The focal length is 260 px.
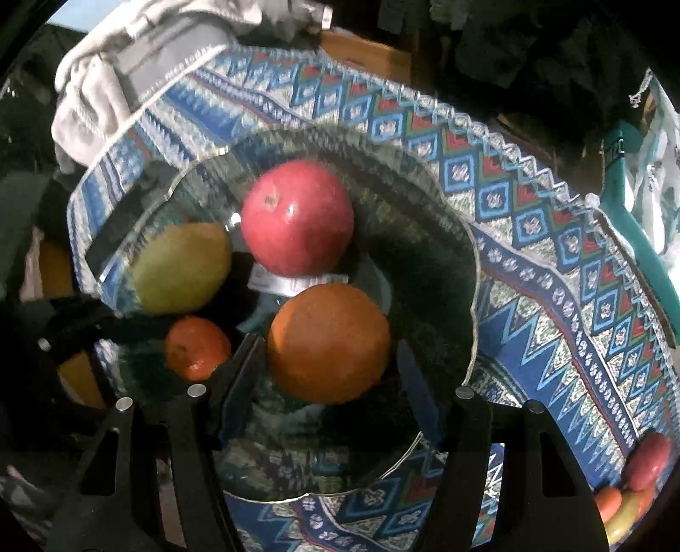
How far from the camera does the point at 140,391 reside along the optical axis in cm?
13.8

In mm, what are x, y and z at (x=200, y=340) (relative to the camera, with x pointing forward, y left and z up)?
(142, 78, -40)

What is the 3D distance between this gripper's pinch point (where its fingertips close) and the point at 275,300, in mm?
68

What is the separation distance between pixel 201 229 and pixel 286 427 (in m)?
0.15

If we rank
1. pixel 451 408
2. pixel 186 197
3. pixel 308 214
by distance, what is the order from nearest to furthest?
pixel 451 408
pixel 308 214
pixel 186 197

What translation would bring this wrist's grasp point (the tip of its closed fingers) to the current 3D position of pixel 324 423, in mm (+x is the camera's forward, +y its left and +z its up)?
(18, 4, -58)

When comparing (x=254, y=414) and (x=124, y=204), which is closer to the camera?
(x=254, y=414)

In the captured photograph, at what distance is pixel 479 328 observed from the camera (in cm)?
13.5

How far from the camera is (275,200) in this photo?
140mm

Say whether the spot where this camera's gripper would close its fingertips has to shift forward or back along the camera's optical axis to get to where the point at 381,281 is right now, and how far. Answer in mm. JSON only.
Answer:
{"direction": "forward", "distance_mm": 38}

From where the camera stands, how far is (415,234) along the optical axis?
0.554 ft

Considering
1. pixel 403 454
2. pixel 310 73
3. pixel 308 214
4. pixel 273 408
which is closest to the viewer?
pixel 403 454

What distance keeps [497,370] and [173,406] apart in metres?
0.15

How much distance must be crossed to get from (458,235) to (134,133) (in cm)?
44.6

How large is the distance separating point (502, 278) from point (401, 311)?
0.235ft

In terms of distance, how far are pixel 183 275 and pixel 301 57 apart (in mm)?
284

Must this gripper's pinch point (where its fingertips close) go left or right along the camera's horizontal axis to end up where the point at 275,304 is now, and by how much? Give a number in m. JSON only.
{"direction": "left", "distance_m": 0.038}

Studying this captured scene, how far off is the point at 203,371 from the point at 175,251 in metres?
0.08

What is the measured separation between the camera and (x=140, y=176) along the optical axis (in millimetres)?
254

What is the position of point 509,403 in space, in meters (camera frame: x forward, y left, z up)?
(0.113, -0.106, -0.076)

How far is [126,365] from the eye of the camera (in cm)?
14.1

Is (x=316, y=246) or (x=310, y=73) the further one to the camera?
(x=310, y=73)

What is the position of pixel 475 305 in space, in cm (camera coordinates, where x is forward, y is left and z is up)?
(10.6, -6.7, -1.4)

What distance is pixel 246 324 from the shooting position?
18.1cm

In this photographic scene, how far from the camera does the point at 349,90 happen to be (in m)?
0.21

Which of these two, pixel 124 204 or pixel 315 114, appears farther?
pixel 124 204

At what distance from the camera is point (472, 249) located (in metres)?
0.11
